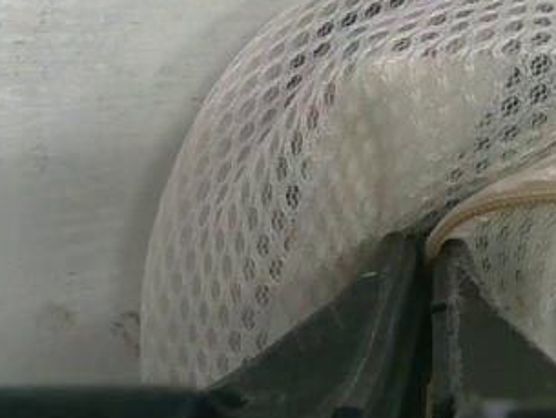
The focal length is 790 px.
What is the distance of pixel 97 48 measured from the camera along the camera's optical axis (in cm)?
17.2

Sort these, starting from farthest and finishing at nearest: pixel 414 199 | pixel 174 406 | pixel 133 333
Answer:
pixel 133 333
pixel 414 199
pixel 174 406

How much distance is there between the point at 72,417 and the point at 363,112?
10.4cm

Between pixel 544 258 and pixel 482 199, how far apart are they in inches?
0.73

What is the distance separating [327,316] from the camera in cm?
10.3

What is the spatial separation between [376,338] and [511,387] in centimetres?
2.1

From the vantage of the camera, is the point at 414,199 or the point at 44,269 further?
the point at 44,269

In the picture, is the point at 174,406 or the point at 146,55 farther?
the point at 146,55

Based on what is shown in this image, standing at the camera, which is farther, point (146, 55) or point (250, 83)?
point (146, 55)

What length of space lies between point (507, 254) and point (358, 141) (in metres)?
0.033

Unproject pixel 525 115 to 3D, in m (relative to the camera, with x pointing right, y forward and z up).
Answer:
(0.042, 0.130, 0.016)

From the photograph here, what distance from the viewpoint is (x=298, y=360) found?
3.49 inches

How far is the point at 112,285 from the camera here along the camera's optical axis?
17.8 centimetres

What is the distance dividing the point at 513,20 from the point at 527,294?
0.162 ft

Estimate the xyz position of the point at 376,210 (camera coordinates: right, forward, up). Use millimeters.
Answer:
(17, 138, 0)

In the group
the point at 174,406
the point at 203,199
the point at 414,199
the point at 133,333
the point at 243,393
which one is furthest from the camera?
the point at 133,333

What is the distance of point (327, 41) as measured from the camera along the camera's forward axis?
0.143m

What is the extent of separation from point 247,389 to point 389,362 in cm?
1.8

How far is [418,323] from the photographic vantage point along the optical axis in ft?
0.365

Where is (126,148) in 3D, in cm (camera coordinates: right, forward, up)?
(-3.0, 17.6, 1.3)

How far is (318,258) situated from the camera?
0.143 m

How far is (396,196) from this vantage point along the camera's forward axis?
136mm

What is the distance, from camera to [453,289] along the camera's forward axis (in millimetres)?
110
